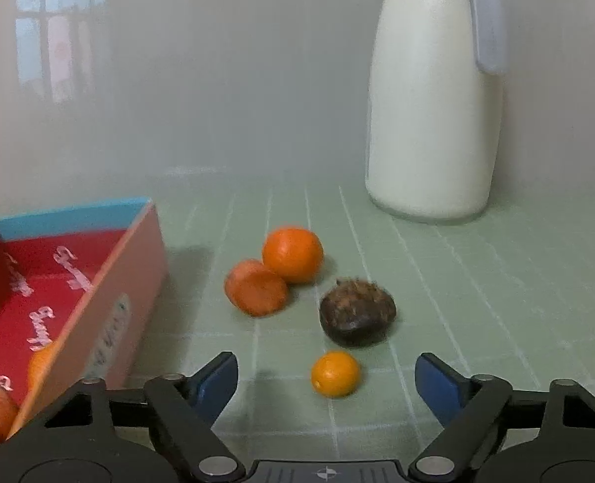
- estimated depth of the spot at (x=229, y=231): 32.2 centimetres
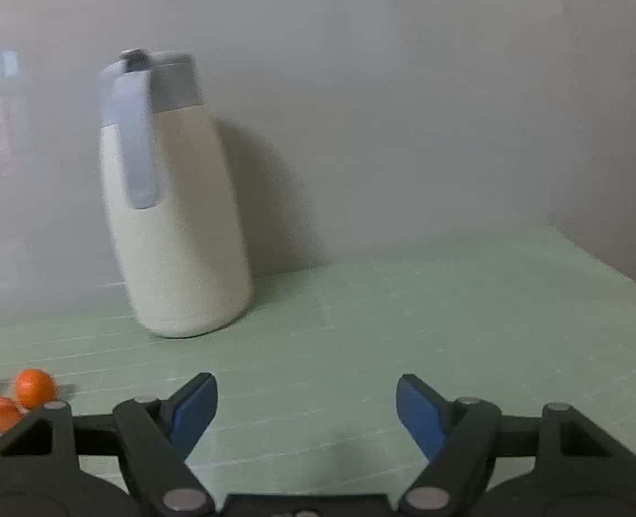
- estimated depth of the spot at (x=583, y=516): 4.4 centimetres
